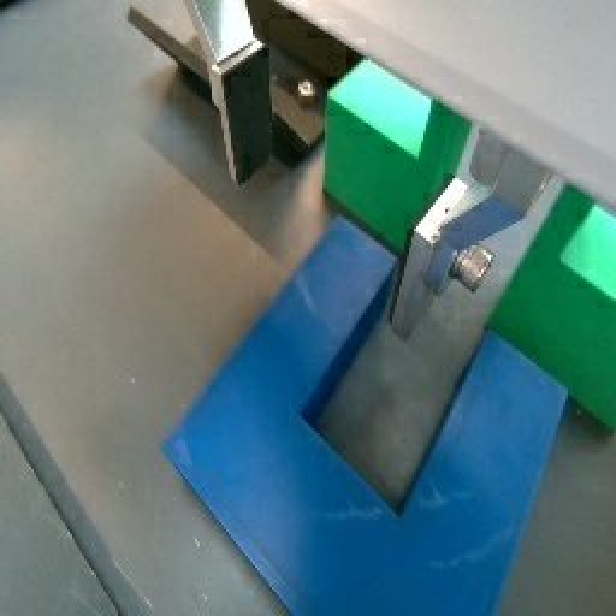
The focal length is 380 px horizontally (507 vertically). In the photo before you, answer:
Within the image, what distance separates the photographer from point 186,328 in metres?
0.18

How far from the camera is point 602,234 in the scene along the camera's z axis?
14.1 cm

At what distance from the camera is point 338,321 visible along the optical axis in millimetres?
142

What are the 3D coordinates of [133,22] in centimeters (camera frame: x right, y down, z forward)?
(-10.1, -12.9, 22.5)

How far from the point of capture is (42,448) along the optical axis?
15.2 centimetres

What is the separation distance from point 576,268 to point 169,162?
0.21 m

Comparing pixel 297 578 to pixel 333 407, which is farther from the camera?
pixel 333 407

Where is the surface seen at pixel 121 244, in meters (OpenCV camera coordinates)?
(-0.095, -0.025, 0.197)

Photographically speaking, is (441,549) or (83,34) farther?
(83,34)

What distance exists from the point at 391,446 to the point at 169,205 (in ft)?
0.49

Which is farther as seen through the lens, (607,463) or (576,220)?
(607,463)

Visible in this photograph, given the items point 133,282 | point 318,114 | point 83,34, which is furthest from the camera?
point 83,34

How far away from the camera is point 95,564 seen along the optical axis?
13.5 centimetres

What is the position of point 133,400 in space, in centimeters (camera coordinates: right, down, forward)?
(-7.2, 3.0, 16.1)

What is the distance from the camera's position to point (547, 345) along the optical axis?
0.517 ft

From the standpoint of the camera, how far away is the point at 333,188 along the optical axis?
20.8cm

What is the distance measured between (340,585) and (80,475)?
108 mm

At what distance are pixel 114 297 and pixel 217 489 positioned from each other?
4.11 inches

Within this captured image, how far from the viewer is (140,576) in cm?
13.3

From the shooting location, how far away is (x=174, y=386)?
0.538 feet

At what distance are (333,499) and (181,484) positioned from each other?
0.07m

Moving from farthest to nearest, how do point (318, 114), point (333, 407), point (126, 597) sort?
1. point (318, 114)
2. point (333, 407)
3. point (126, 597)

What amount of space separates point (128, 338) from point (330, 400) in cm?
9.6
